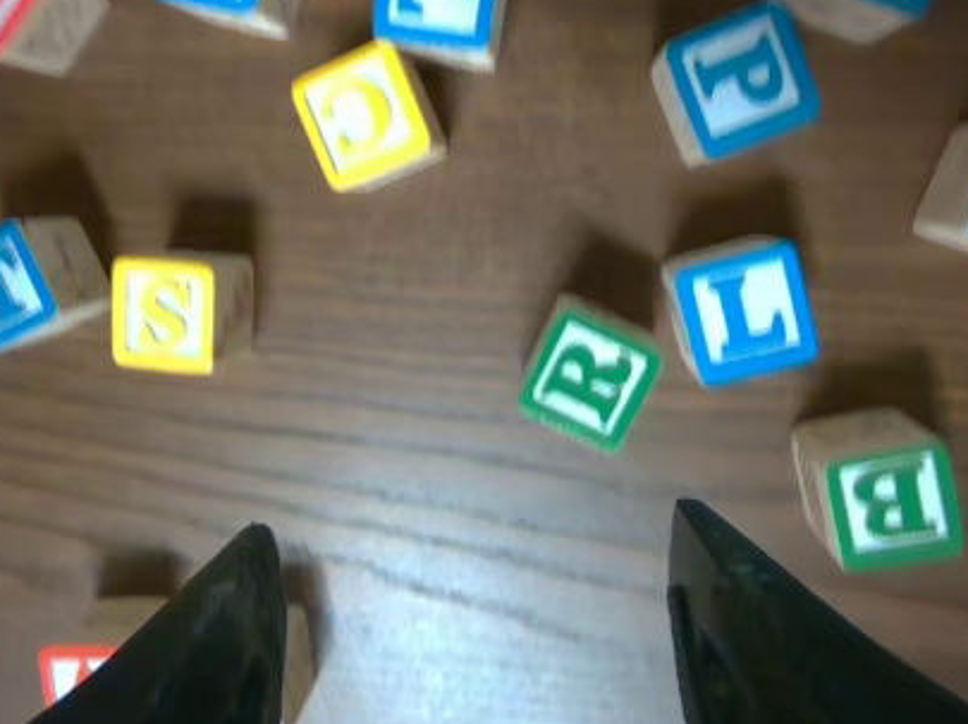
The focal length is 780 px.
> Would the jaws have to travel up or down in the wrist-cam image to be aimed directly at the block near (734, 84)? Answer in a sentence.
Shift up, then it points at the block near (734, 84).
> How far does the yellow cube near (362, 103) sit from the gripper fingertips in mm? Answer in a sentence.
It measures 136 millimetres.
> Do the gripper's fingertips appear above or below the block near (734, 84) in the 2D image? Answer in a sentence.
In the 2D image, the gripper's fingertips are below the block near (734, 84).
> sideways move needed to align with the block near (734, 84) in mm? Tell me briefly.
Something like 67 millimetres to the right.
